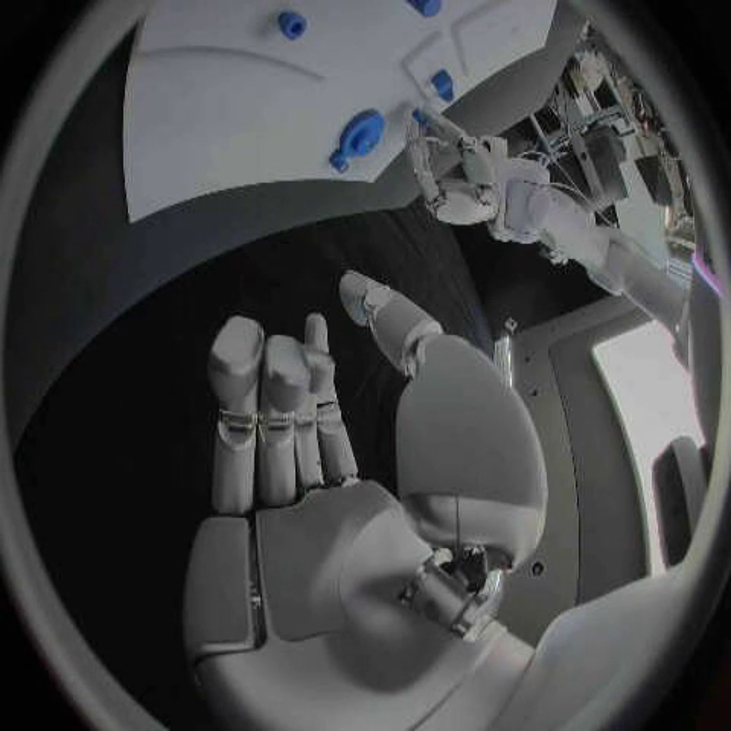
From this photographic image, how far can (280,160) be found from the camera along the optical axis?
16.6 centimetres

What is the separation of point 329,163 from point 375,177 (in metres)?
0.165

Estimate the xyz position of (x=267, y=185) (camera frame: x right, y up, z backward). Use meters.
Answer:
(-0.109, 0.170, -0.191)

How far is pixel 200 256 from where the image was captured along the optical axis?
0.653 feet

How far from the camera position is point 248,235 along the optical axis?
25.1 cm

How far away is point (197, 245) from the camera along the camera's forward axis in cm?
18.0

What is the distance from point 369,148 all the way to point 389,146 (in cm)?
10.0

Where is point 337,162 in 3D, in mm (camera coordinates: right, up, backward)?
(-28, 207, -211)

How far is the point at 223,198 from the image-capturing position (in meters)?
0.157

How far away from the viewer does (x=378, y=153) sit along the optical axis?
0.266 m

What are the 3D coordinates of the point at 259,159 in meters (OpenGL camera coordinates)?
(-0.096, 0.159, -0.145)

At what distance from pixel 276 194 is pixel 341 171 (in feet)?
0.291

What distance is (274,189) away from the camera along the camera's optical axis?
0.678ft

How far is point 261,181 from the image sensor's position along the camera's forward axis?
6.88 inches

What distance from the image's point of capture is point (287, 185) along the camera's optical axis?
0.708ft
